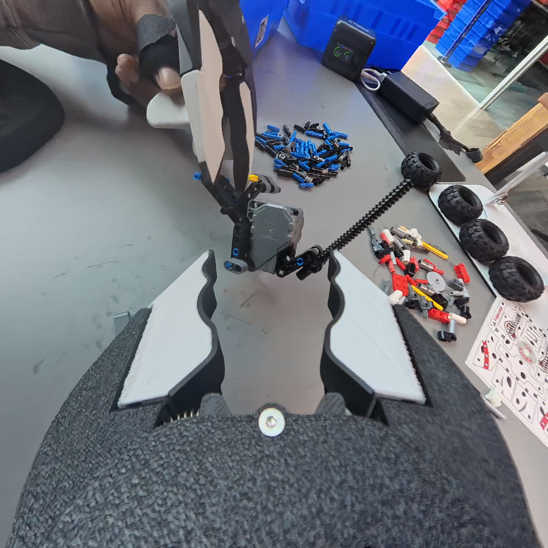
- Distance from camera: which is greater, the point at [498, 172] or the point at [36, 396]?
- The point at [498, 172].
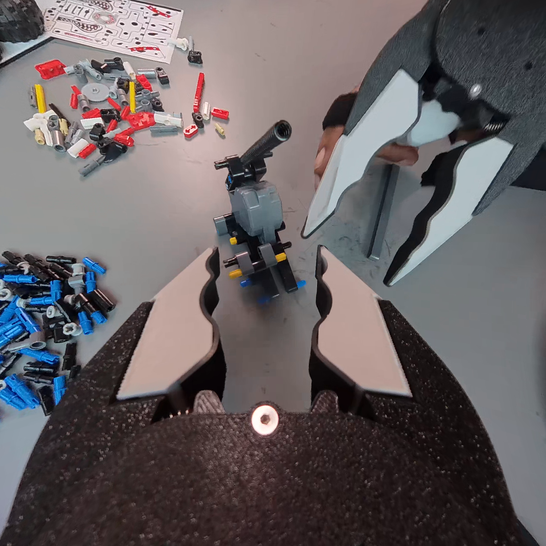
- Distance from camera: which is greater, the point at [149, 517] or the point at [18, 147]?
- The point at [18, 147].
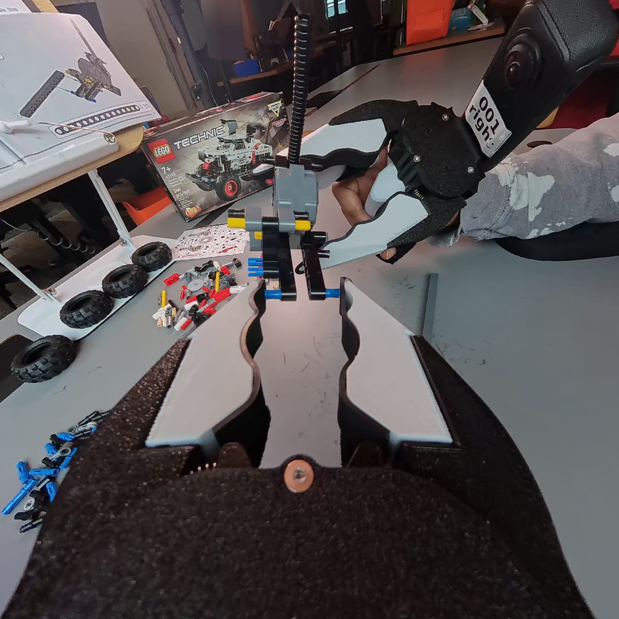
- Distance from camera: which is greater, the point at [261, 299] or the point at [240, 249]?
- The point at [240, 249].
